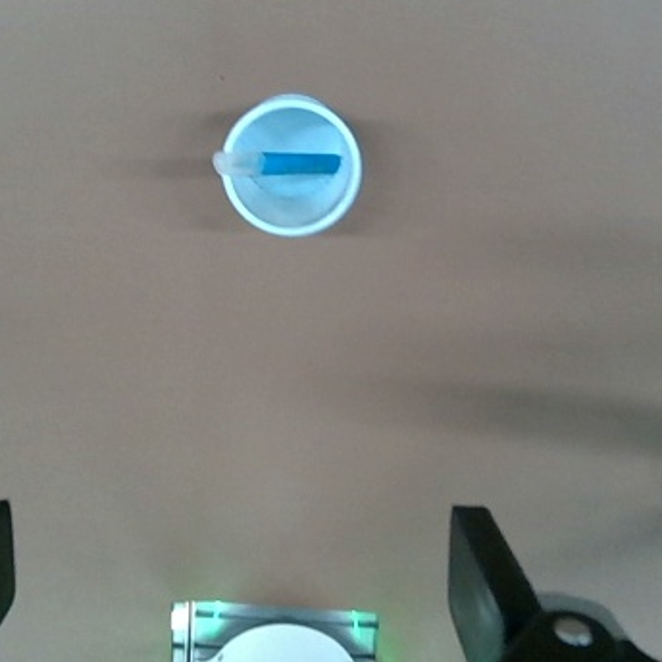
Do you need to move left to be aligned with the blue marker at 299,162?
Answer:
no
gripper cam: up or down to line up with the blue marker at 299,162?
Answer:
up
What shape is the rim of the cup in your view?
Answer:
Round
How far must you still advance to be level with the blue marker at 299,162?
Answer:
377 mm
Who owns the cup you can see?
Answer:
Can't tell from the photo
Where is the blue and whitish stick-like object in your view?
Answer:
It is lying across the top of the cup, partly over its rim.
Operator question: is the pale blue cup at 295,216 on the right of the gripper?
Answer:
yes
